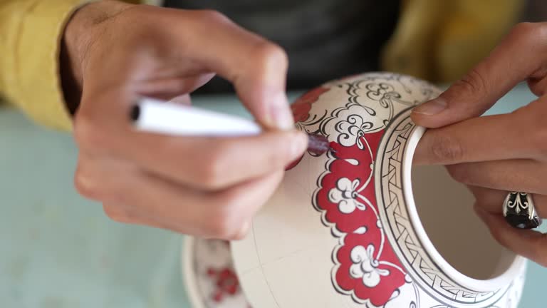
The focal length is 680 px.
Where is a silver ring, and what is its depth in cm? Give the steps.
Position in the image: (521, 210)
Endpoints: (508, 193), (533, 227)
Size in the image = √((533 − 508)² + (227 − 193)²) = 42 px
Physical size ≈ 1.9 cm
Distance = focal length × physical size ÷ size in the image = 680 × 1.9 ÷ 42 = 30.8 cm
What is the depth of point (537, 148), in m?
0.267
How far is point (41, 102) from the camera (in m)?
0.363
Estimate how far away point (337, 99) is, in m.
0.291
